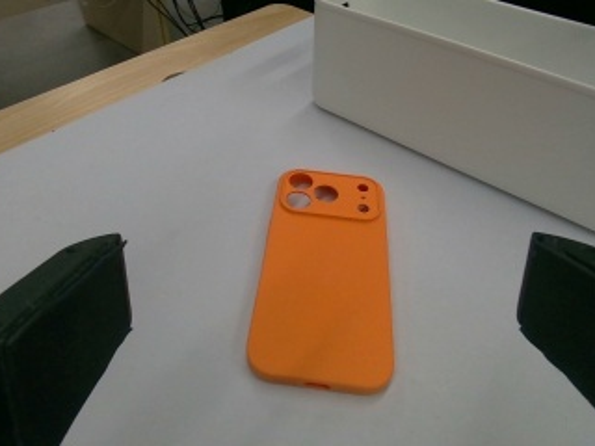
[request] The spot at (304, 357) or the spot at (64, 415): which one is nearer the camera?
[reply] the spot at (64, 415)
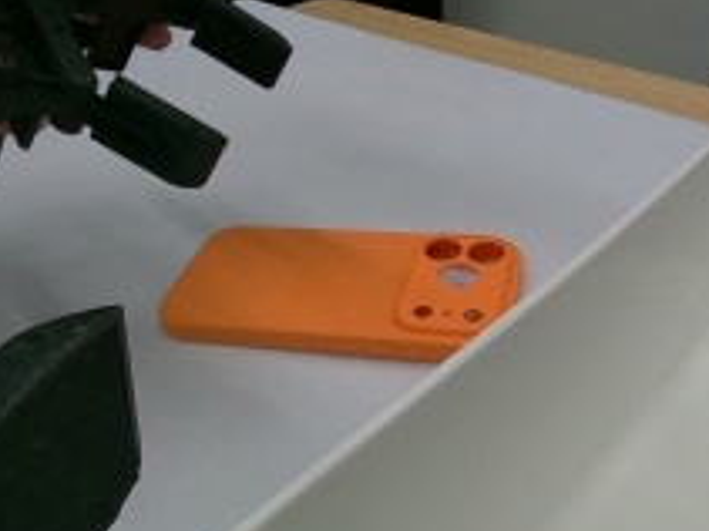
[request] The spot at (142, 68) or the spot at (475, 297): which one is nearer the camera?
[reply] the spot at (475, 297)
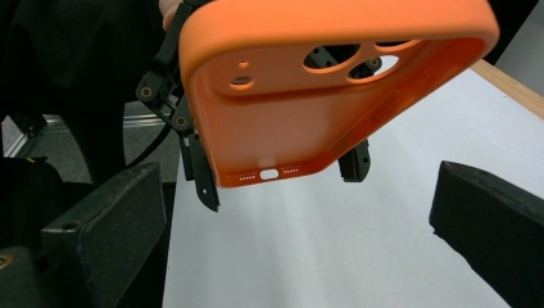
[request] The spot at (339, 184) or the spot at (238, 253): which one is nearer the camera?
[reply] the spot at (238, 253)
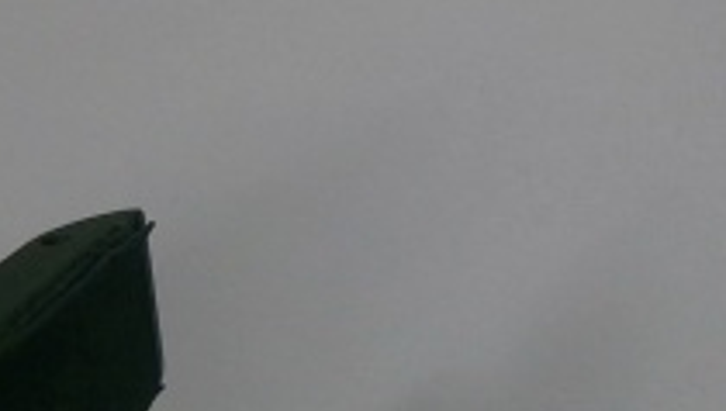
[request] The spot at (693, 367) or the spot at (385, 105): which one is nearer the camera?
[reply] the spot at (693, 367)
